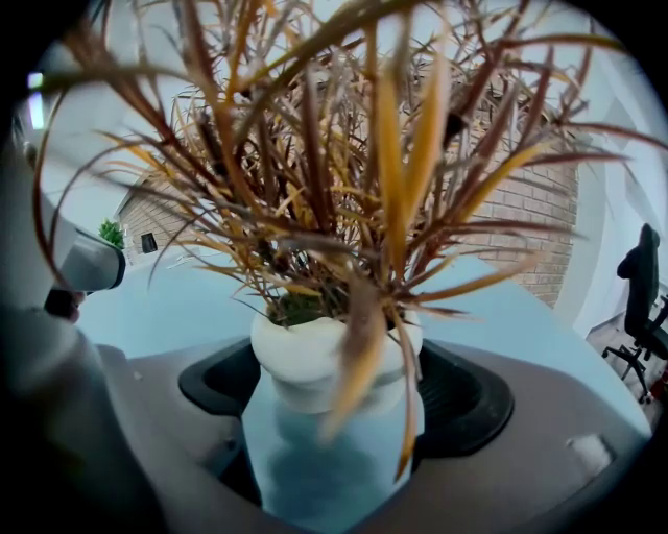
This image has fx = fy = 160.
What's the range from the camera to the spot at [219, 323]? 6.9 inches.
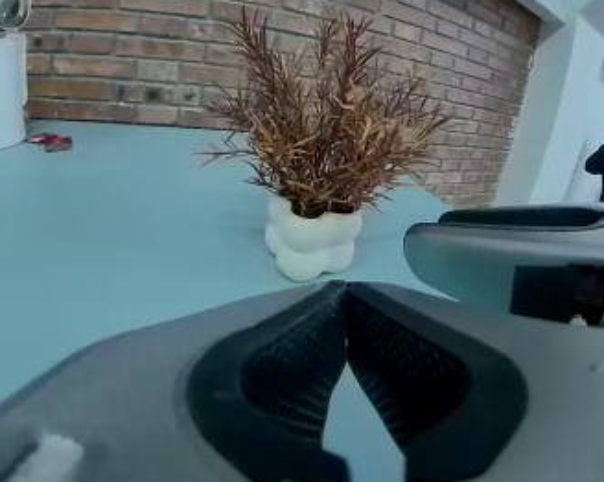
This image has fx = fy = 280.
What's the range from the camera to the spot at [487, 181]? 45.6 inches.
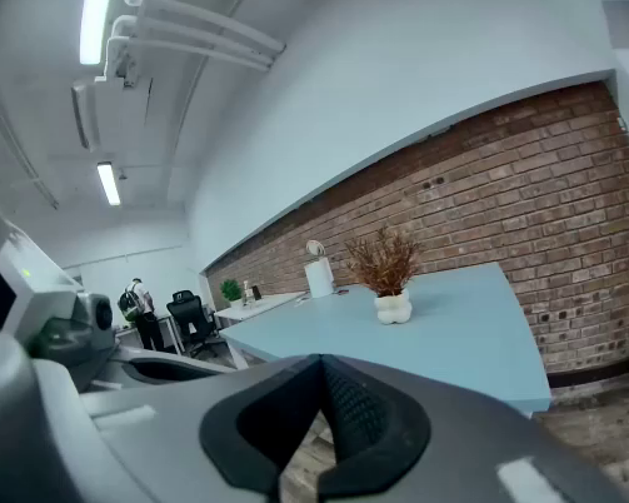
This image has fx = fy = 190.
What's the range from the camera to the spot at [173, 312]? 87.3 inches.
